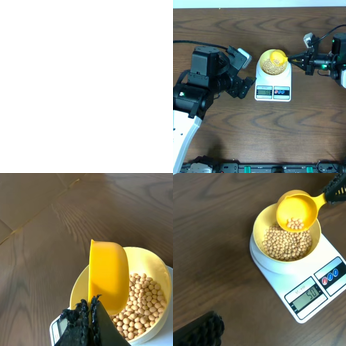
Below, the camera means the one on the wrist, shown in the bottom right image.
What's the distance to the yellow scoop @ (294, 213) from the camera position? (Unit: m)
0.269 m
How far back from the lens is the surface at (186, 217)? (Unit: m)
0.435 m
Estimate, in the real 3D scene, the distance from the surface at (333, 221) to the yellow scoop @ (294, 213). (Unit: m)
0.167 m
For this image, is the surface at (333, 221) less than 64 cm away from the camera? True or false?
true
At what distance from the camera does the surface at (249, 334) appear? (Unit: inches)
12.8 in
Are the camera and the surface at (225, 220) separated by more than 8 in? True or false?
true
